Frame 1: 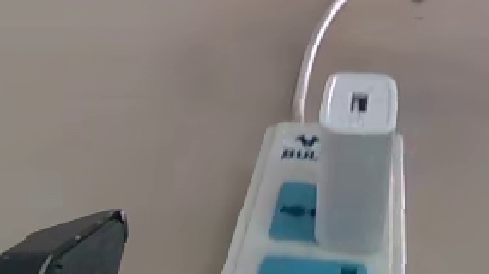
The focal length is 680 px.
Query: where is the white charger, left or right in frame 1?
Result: right
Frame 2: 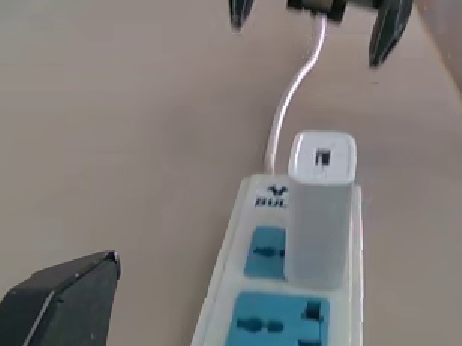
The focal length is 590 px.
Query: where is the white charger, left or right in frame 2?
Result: right
